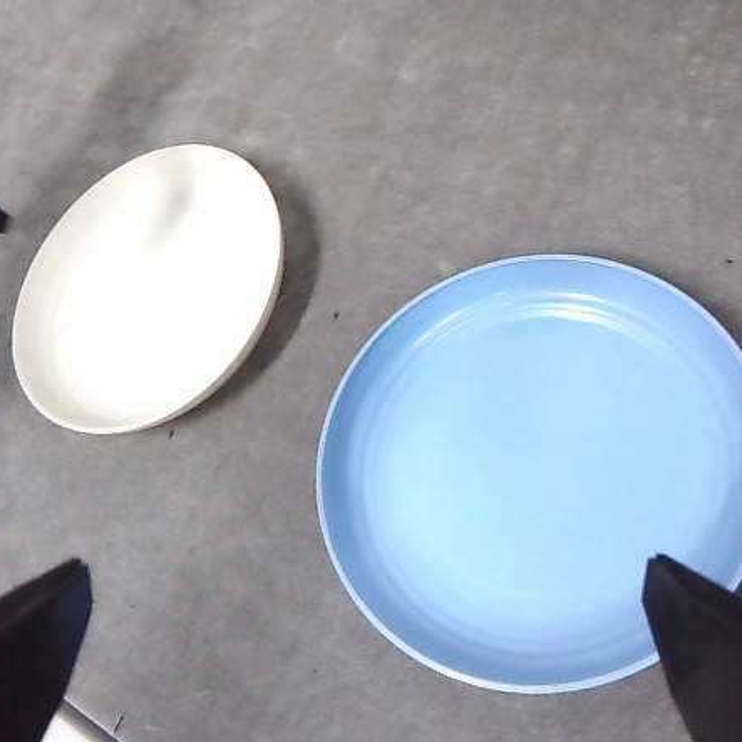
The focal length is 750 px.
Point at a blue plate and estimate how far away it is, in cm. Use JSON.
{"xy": [545, 469], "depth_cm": 34.9}
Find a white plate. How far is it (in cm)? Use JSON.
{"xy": [144, 287], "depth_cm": 50.1}
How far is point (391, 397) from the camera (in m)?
0.386
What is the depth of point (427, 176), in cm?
44.4
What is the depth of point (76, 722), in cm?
40.4
